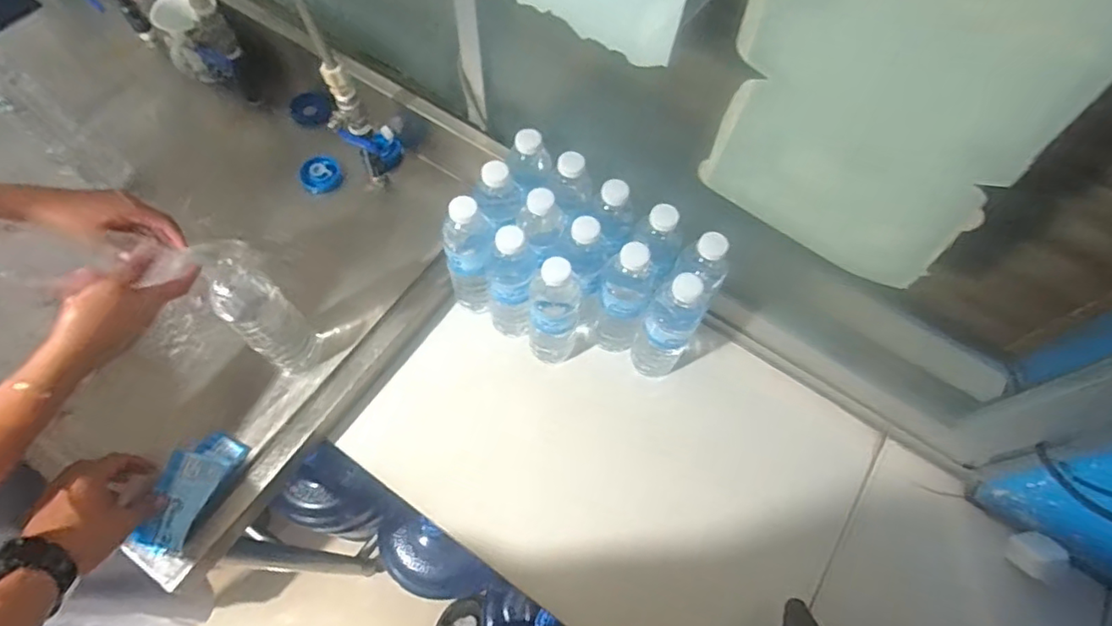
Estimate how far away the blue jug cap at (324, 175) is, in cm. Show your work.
Opposite edges: (298, 175), (344, 175)
Actual size ≈ 6.9 cm
Apparent size = 344 - 298 = 46 px
Focal length ≈ 580 px
Distance from the camera = focal length × actual size / apparent size = 580 × 6.9 / 46 = 87.0 cm
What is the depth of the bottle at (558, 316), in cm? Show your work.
Opposite edges: (560, 256), (549, 363)
Actual size ≈ 13.4 cm
Apparent size = √((560 - 549)² + (363 - 256)²) = 108 px
Distance from the camera = focal length × actual size / apparent size = 580 × 13.4 / 108 = 72.0 cm
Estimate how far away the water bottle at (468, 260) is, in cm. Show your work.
Opposite edges: (471, 196), (462, 306)
Actual size ≈ 13.9 cm
Apparent size = √((471 - 462)² + (306 - 196)²) = 110 px
Distance from the camera = focal length × actual size / apparent size = 580 × 13.9 / 110 = 73.3 cm
